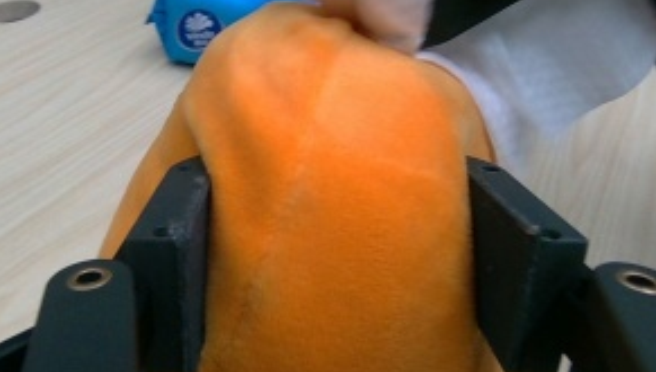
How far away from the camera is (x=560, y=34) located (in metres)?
0.121

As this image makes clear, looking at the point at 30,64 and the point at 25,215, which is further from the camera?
the point at 30,64

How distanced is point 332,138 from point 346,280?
0.86 inches

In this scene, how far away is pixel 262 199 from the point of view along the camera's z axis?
0.077 m

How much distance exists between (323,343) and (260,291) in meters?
0.012

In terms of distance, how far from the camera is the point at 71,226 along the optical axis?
22.8 cm

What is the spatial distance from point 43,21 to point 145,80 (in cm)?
14.0

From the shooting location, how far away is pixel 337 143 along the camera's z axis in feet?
0.252

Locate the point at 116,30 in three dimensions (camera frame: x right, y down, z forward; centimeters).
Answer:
(-17.0, -12.5, 37.3)

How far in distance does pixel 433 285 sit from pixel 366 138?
0.025 meters

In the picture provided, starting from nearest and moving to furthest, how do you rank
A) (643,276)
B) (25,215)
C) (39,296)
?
(643,276), (39,296), (25,215)

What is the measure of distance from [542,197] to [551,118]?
14.8 centimetres

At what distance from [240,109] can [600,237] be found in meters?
0.223

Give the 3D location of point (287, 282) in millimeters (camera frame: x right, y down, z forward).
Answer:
(-6, 14, 74)

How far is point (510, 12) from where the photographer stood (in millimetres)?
115

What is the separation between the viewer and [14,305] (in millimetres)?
196

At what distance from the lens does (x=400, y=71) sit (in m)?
0.083

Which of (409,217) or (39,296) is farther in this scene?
(39,296)

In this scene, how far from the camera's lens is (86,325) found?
0.054 metres

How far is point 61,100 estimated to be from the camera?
301mm

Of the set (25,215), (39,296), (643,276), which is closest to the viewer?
(643,276)

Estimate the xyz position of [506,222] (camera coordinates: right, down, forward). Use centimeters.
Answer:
(2.7, 0.5, 7.6)

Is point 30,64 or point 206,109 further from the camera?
point 30,64
